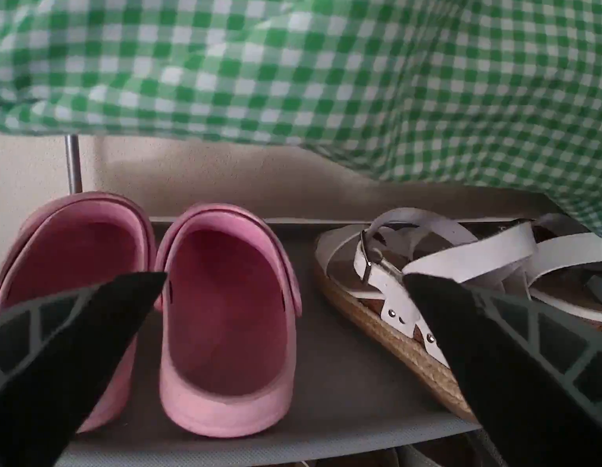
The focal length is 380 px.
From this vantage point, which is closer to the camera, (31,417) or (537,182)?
(31,417)

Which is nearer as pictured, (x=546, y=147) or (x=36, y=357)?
(x=36, y=357)

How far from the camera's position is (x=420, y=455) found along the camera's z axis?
328 millimetres

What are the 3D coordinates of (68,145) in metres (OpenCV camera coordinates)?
(-0.234, -0.084, 0.355)

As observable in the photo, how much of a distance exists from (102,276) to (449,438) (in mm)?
325

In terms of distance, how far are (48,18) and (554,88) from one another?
125mm

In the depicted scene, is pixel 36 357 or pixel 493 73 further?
pixel 493 73

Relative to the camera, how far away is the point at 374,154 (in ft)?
0.30

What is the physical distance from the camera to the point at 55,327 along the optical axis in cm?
7.6

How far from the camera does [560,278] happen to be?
25.5 centimetres

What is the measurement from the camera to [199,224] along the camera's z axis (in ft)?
0.94

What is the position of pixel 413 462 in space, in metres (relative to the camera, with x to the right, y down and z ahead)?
(0.098, 0.199, 0.331)

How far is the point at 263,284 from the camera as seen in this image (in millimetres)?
286

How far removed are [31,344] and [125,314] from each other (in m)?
0.03

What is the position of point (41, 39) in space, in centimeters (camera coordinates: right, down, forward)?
(-4.8, -3.5, 6.0)

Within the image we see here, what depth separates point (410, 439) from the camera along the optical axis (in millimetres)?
217

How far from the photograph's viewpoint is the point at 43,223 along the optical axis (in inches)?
9.16

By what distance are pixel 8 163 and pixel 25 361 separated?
0.41 m

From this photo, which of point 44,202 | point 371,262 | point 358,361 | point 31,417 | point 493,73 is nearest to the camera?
point 31,417

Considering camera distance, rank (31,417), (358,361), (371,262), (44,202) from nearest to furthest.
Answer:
(31,417) < (371,262) < (358,361) < (44,202)

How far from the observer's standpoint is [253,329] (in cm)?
24.8

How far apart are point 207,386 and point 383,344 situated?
141 millimetres

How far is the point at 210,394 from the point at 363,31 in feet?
0.59
